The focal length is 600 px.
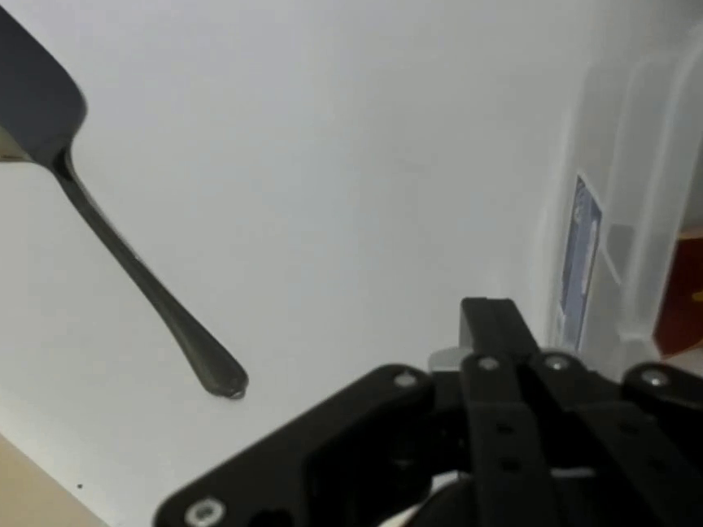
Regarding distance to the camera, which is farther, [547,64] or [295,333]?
[295,333]

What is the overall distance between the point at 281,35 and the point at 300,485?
0.532 ft

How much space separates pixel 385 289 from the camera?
0.817ft

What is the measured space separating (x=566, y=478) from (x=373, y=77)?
0.16 meters

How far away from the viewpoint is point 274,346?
26.2 cm

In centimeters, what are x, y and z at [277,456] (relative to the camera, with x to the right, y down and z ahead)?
(-1.2, 3.1, 9.7)

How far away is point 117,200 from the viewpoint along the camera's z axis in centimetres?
23.4

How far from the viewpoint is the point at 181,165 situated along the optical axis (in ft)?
0.74

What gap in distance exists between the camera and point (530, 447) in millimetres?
91

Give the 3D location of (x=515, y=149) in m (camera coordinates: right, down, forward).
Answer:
(0.062, -0.043, 0.222)

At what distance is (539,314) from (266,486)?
18.8 cm

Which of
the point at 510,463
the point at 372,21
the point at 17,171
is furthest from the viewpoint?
the point at 17,171

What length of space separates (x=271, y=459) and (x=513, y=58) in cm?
16.8

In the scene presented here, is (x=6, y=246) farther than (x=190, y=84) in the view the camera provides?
Yes

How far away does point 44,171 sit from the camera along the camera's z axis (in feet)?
0.75

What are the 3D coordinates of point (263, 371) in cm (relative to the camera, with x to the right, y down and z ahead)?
(-3.9, 4.8, 26.8)

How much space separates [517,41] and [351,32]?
2.28 inches

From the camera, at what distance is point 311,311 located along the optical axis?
0.25m

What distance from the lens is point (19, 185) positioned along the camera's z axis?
23.2 centimetres

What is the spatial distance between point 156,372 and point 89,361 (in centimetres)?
2.8

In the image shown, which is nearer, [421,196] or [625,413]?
[625,413]

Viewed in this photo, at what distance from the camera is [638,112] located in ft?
0.69

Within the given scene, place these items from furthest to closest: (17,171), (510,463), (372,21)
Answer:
(17,171), (372,21), (510,463)
